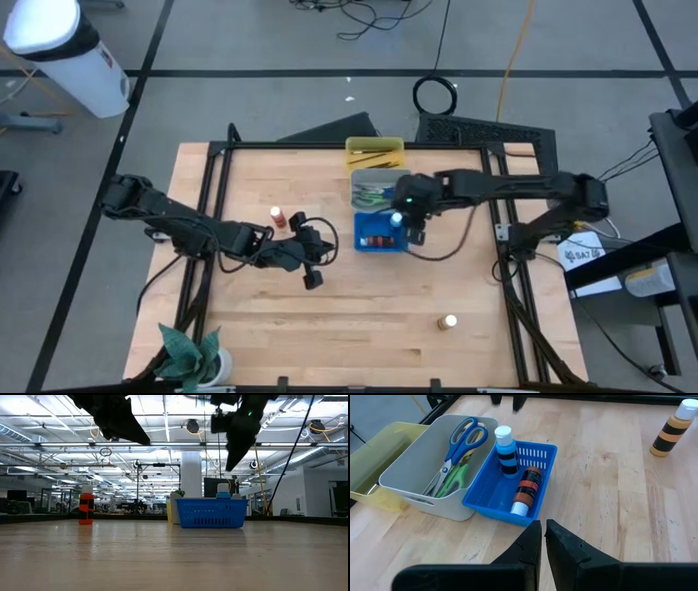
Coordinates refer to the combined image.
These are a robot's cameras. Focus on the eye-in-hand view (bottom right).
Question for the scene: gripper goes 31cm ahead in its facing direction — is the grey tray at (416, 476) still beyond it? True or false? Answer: False
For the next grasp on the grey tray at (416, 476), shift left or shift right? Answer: Left
